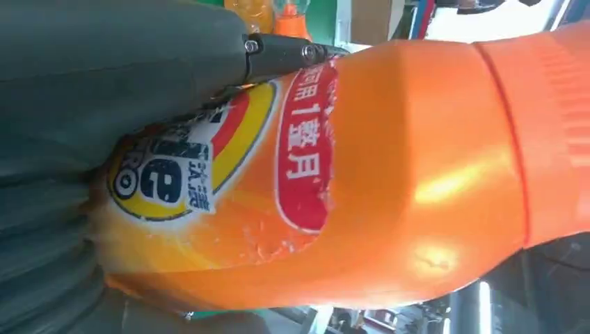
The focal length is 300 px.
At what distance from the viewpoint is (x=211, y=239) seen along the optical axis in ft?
0.30

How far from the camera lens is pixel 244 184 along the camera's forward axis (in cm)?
8.8

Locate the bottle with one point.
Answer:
(404, 181)

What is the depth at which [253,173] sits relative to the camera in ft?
0.28
